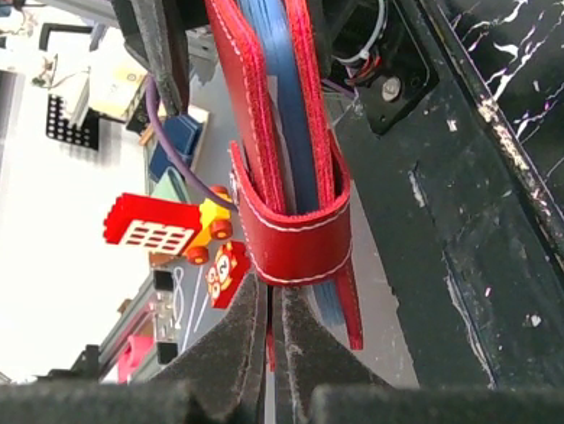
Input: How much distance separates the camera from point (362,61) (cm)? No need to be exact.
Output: 48
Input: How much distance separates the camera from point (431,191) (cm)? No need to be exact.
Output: 40
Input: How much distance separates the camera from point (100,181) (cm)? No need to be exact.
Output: 279
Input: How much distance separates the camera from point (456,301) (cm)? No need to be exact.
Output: 36
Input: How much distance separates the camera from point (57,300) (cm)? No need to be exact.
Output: 235
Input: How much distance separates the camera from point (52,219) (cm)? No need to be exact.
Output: 253
